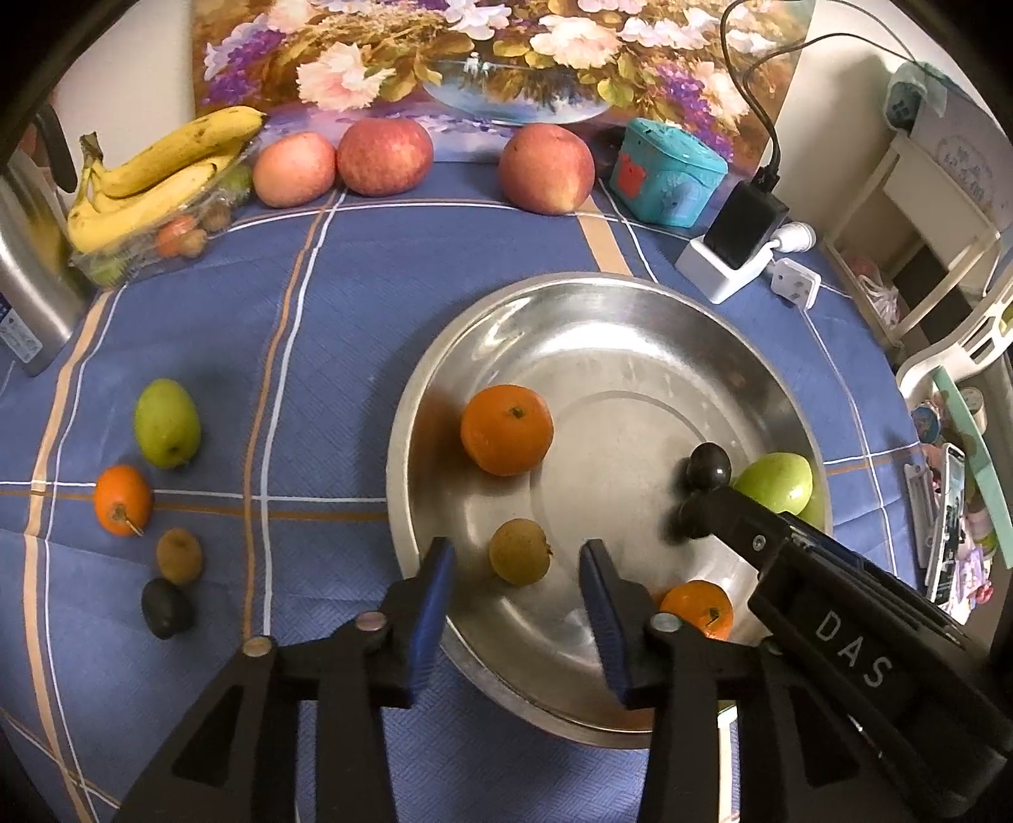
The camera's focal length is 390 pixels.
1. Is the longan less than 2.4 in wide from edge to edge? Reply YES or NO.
YES
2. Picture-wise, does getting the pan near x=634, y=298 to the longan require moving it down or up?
down
